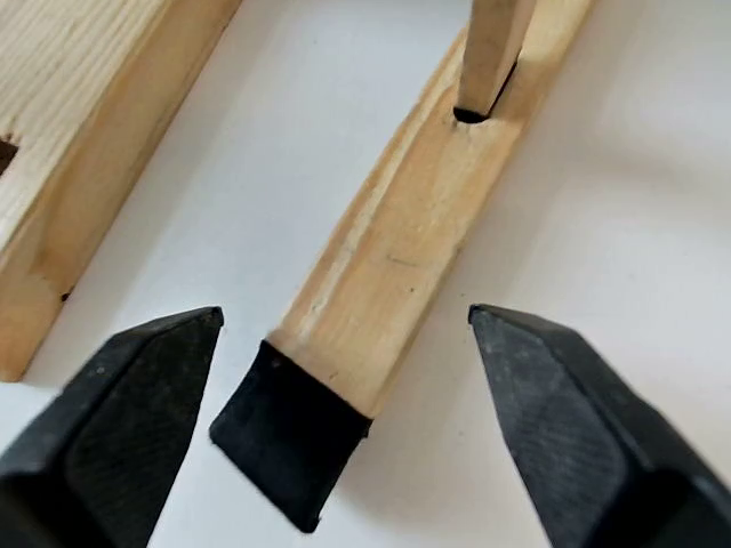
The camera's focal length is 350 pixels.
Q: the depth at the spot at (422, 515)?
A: Around 9.3 centimeters.
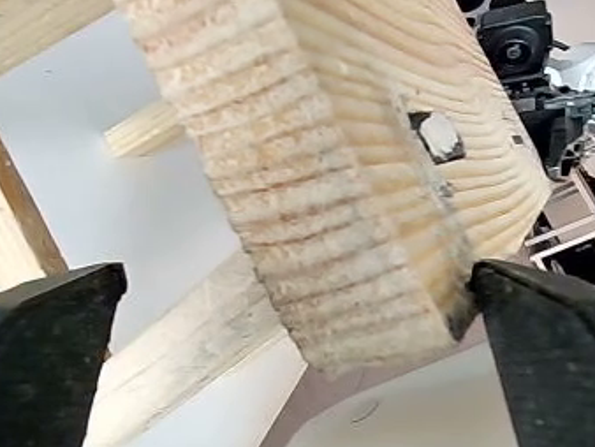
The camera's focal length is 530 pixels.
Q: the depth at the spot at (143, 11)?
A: Around 8.3 centimeters.
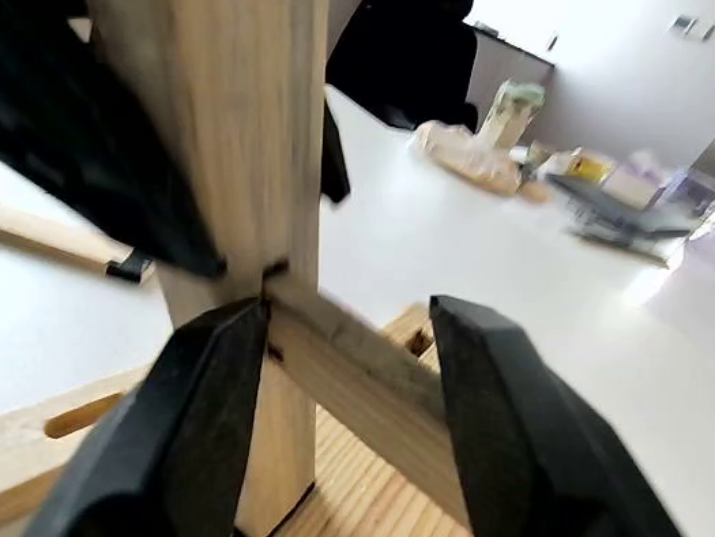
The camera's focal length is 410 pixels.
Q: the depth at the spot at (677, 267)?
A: Around 50.8 centimeters.
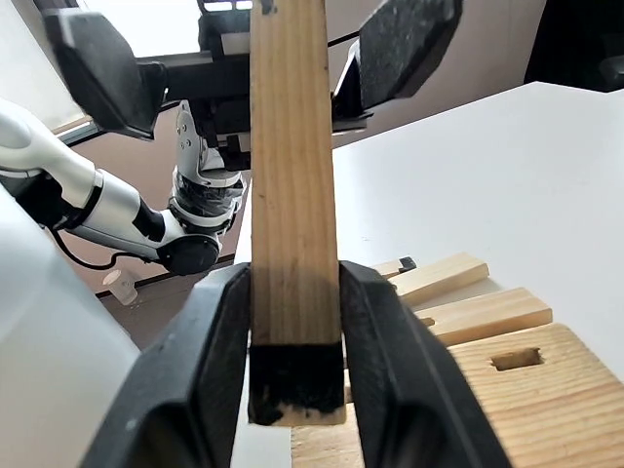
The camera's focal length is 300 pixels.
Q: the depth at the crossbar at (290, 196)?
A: Around 10.0 centimeters.
